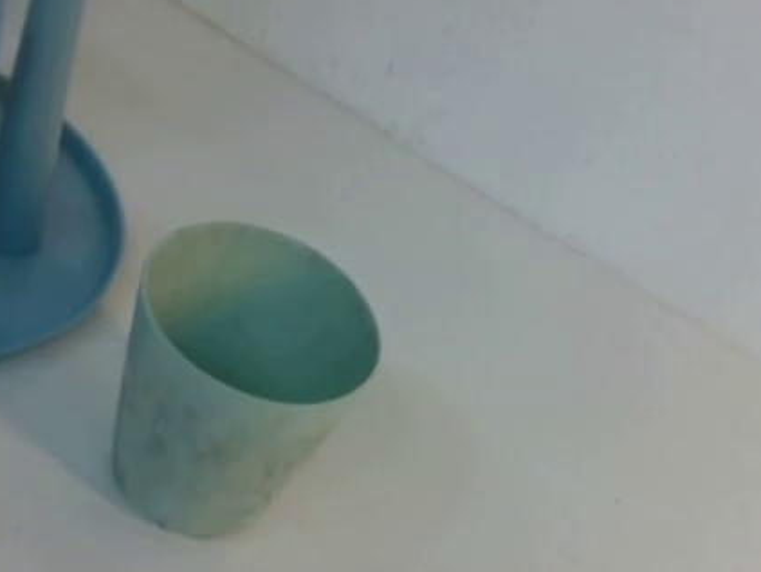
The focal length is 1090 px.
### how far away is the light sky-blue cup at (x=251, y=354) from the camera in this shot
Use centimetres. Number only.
39.0

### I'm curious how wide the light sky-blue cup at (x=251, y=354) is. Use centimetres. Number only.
6.9

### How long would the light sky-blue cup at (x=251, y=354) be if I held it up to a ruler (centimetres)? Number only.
10.4

